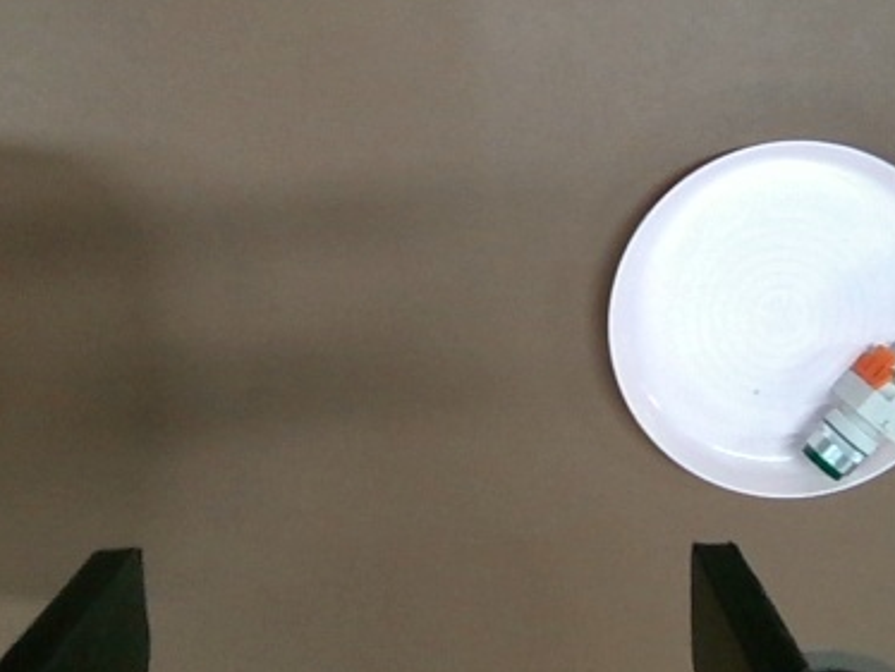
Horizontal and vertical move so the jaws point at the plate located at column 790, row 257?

right: 17.5 centimetres, up: 0.7 centimetres

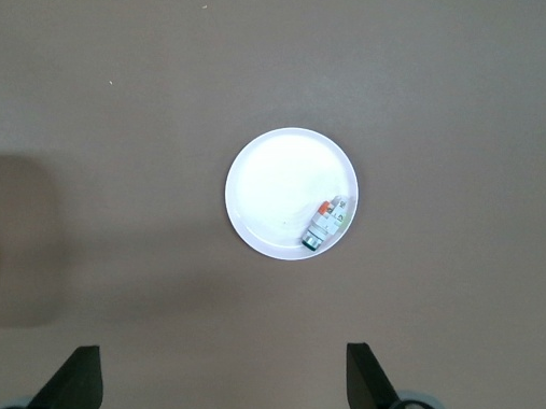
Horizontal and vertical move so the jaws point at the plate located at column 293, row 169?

right: 7.5 centimetres, up: 5.4 centimetres

